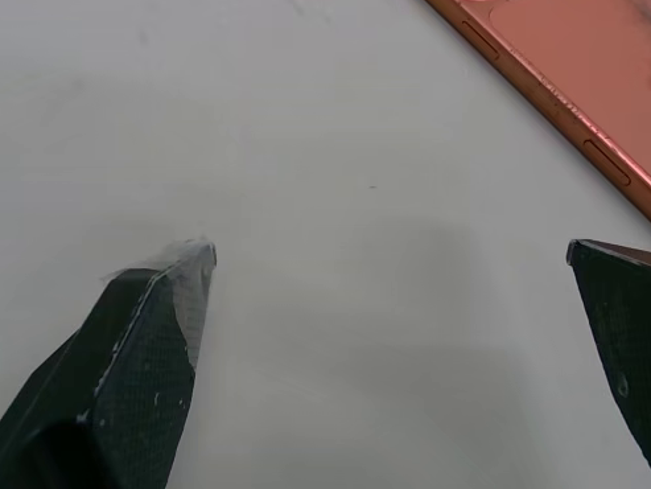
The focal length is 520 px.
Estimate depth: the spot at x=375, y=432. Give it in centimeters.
11 cm
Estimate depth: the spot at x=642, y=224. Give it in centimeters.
14 cm
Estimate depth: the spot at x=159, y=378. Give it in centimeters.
7 cm
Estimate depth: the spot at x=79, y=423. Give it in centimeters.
6 cm
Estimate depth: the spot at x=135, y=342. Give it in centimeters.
7 cm
